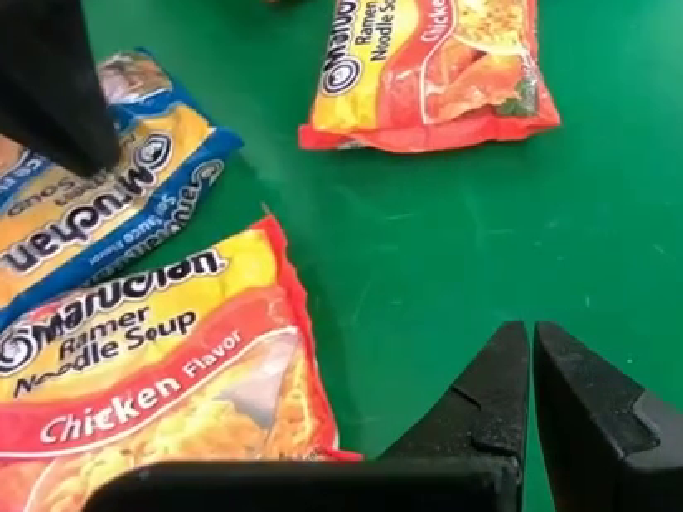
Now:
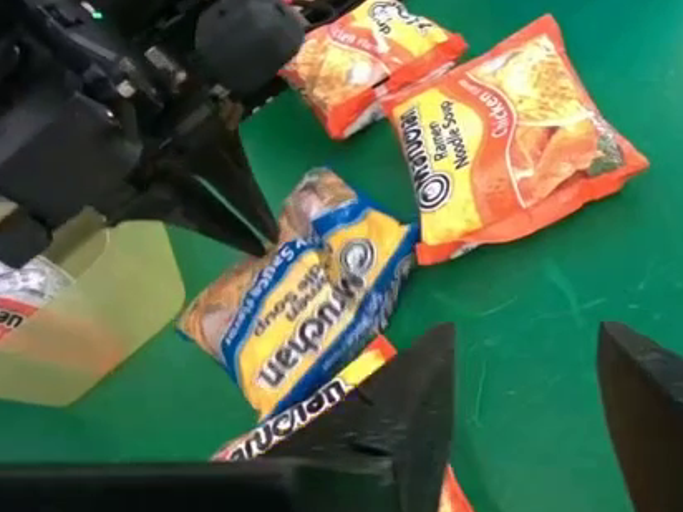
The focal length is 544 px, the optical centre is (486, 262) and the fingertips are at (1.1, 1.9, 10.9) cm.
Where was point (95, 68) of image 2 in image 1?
out of view
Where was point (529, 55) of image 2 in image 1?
out of view
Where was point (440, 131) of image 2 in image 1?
[374, 13]
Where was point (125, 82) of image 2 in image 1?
out of view
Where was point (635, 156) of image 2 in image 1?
[549, 111]
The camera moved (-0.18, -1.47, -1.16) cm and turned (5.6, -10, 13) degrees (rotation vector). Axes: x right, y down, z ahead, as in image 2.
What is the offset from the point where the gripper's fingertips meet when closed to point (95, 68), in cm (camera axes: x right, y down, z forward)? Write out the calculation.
Same point in image 1: out of view, so can't triangulate
Depth ≈ 20.2 cm
Right of the camera ≈ -14.8 cm
Down from the camera ≈ -7.3 cm
From the fingertips = (right, down, depth) − fingertips = (-14.8, -7.3, 20.2) − (1.1, 1.9, 10.9) = (-15.9, -9.2, 9.3) cm
Between the fingers? no
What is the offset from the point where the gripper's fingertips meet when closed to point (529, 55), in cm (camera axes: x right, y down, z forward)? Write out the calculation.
Same point in image 1: out of view, so can't triangulate
Depth ≈ 31.7 cm
Right of the camera = (x − centre x) × depth / focal length = (529 − 486) × 31.7 / 544 = 2.5 cm
Down from the camera = (y − centre y) × depth / focal length = (55 − 262) × 31.7 / 544 = -12.1 cm
From the fingertips = (right, down, depth) − fingertips = (2.5, -12.1, 31.7) − (1.1, 1.9, 10.9) = (1.4, -14.0, 20.8) cm
Between the fingers? no
